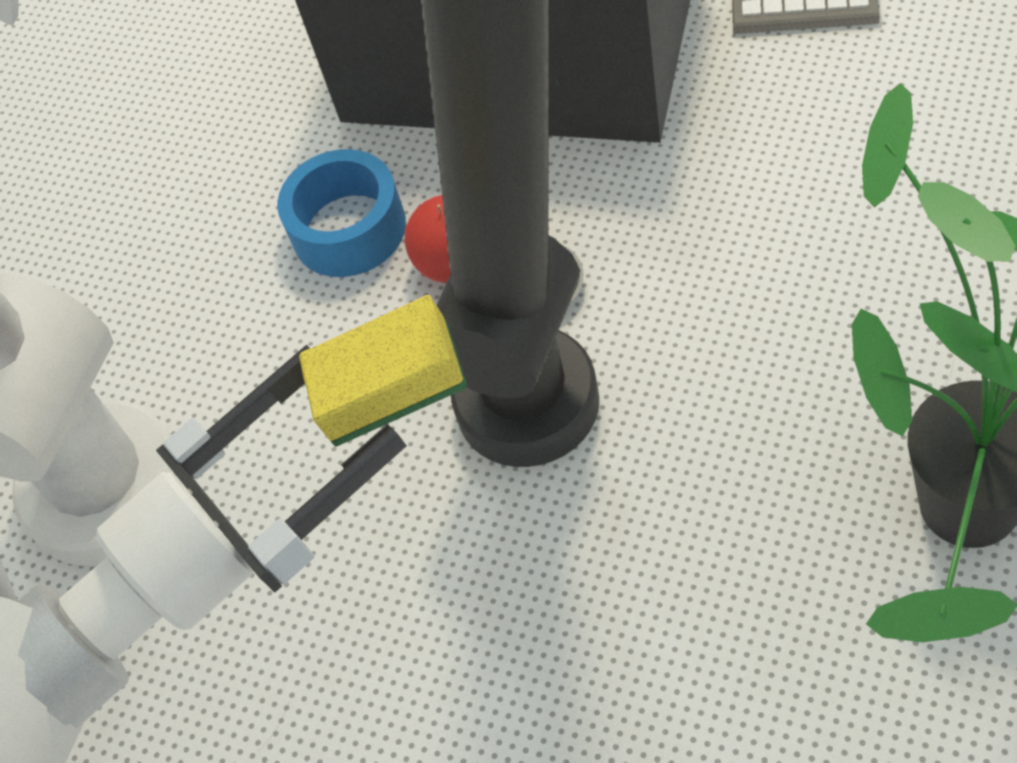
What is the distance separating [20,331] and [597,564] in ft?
1.441

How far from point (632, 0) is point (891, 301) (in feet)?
1.026

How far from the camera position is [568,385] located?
1.115 metres

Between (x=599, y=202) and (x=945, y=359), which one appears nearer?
(x=945, y=359)

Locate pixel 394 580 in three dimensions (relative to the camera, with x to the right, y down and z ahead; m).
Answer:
(-0.086, 0.149, 1.089)

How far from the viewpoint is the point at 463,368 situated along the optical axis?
103.1 cm

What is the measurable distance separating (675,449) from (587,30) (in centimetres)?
34.7

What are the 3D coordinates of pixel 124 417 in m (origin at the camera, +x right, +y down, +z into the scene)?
(-0.308, 0.029, 1.163)

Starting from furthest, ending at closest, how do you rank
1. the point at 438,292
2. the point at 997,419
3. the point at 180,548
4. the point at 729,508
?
the point at 438,292, the point at 729,508, the point at 997,419, the point at 180,548

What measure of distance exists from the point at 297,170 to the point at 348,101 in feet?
0.329

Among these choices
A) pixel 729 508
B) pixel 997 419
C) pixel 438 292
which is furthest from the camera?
pixel 438 292

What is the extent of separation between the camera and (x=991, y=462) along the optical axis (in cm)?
96.7

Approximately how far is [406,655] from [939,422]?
412mm

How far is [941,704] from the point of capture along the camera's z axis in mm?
978

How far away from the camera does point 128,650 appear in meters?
1.093

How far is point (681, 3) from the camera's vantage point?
51.46 inches

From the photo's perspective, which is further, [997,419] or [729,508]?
[729,508]

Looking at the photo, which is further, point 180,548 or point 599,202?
point 599,202

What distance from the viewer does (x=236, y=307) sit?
1249mm

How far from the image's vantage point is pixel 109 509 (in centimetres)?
112.0

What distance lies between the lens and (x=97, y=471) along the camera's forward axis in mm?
1084

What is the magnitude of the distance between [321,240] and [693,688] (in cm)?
48.1

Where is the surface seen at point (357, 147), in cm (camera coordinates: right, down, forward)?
(-13.8, -21.3, 132.4)
